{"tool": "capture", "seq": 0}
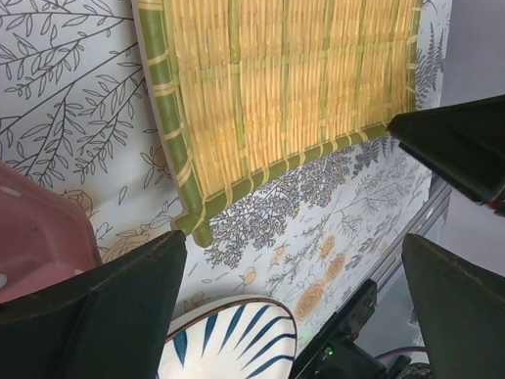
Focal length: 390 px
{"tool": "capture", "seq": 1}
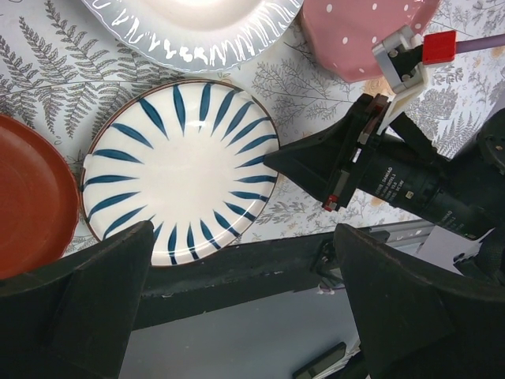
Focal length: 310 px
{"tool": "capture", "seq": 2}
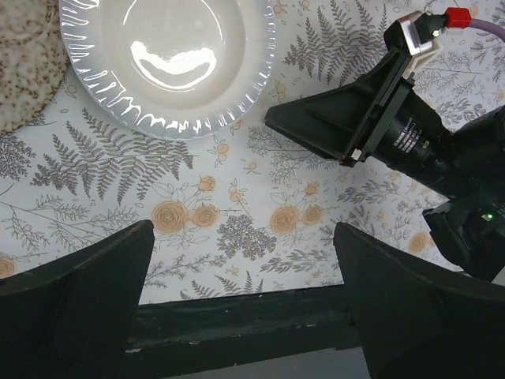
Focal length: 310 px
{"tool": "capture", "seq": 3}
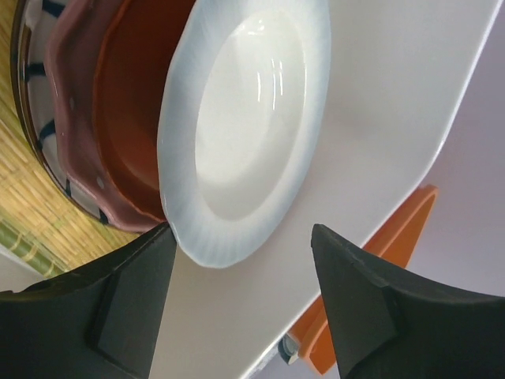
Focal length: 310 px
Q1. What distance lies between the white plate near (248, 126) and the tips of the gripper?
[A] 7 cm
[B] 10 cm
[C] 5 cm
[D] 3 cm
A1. B

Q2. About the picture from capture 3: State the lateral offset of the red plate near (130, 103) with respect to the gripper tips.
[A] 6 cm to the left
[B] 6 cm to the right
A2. A

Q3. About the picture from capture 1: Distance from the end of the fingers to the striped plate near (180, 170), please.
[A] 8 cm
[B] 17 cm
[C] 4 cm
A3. B

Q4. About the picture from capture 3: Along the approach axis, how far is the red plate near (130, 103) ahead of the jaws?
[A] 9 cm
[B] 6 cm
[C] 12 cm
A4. B

